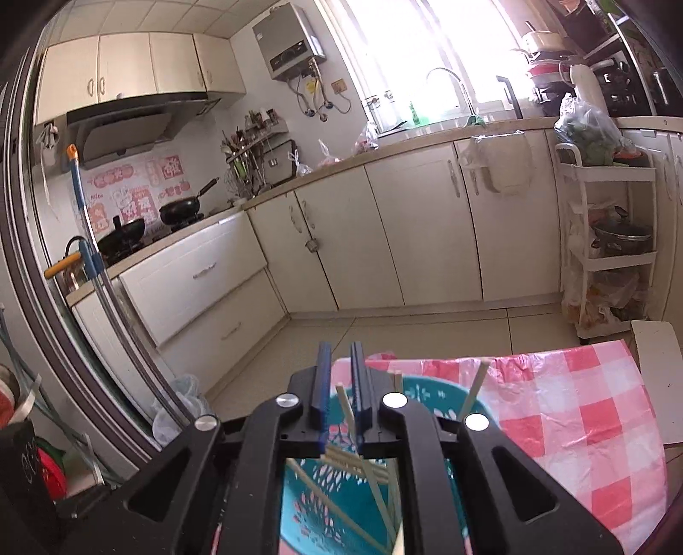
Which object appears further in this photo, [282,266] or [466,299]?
[282,266]

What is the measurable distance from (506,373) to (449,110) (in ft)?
4.780

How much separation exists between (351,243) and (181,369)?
3.135 feet

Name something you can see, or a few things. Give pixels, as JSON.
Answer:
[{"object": "white trolley", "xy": [611, 255]}]

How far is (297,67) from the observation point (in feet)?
3.870

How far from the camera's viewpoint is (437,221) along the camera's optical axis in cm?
96.0

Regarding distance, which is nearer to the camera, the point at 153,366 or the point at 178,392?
the point at 153,366

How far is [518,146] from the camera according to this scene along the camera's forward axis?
582 mm

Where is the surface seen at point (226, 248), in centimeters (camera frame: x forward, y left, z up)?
(120.6, 56.6, 18.7)

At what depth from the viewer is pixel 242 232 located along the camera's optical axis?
129.6 centimetres

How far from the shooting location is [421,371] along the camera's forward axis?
14.20 inches

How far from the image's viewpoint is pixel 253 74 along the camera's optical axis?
1.392m

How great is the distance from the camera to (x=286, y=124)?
4.971 ft

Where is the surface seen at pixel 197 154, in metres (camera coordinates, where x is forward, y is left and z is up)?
(1.579, 1.084, 0.987)

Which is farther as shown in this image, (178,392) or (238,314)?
(238,314)

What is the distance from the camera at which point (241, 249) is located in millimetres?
1291

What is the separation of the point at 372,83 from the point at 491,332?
1.505m

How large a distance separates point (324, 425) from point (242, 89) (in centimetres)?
217.5
